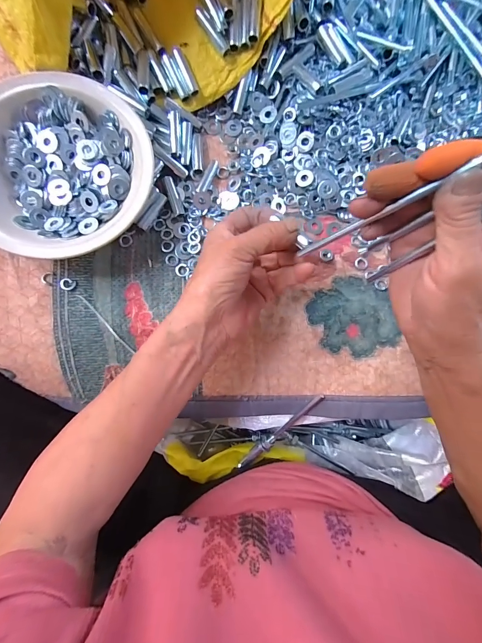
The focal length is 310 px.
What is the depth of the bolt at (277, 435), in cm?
35.2
